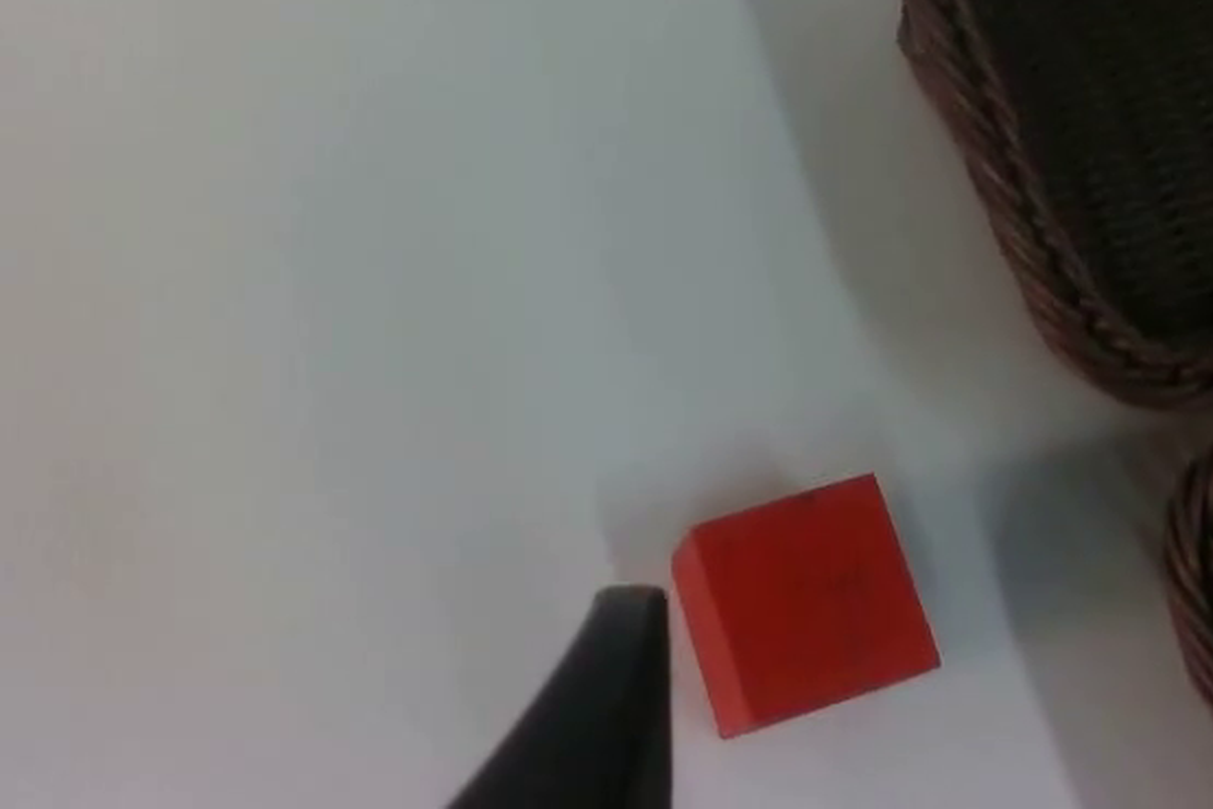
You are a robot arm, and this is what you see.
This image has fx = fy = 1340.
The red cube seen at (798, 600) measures 5.7 cm across.
